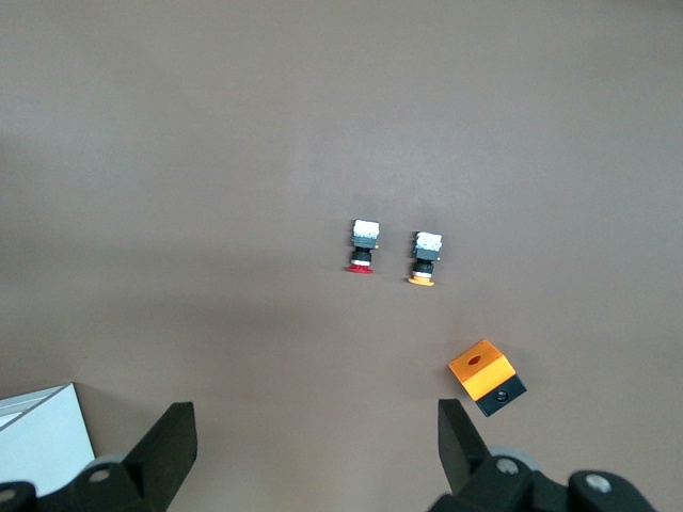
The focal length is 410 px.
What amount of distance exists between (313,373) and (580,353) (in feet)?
1.392

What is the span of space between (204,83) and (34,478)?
0.572 metres

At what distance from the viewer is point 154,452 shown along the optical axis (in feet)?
0.386

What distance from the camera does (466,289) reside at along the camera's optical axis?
635 millimetres

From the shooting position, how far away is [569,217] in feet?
2.047

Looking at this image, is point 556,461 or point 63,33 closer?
point 63,33

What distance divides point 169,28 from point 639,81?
0.686 m

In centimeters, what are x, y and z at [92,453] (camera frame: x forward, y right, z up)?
(64.9, -39.9, -31.1)

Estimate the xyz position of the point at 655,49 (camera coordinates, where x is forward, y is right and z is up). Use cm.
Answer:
(59.6, 45.3, 30.3)

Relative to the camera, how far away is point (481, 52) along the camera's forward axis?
1.942 ft

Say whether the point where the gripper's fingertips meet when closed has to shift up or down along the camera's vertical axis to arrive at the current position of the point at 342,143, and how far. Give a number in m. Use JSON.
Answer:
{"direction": "up", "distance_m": 0.227}

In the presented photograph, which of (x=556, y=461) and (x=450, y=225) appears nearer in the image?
(x=450, y=225)

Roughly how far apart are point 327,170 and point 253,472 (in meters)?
0.496

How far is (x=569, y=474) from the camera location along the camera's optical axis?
67.7 cm

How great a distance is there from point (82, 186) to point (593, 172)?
763mm

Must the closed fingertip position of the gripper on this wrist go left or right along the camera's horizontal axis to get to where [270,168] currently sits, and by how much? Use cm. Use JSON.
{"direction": "left", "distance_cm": 9.7}

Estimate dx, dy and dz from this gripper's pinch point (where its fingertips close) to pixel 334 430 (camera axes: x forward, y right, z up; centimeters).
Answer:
(49.6, -0.5, -21.7)

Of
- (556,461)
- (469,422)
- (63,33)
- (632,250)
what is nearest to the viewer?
(469,422)

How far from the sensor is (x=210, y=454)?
66.1 centimetres

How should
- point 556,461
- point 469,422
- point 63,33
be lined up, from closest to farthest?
point 469,422
point 63,33
point 556,461

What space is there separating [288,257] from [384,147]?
8.52 inches

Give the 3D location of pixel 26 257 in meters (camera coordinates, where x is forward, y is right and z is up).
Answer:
(0.616, -0.479, 0.000)

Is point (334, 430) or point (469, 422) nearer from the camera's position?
point (469, 422)

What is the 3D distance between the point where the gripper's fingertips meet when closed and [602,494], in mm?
100

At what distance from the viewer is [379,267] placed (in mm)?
628

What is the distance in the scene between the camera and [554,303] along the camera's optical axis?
64.0 cm

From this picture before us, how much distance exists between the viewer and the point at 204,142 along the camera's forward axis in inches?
23.65
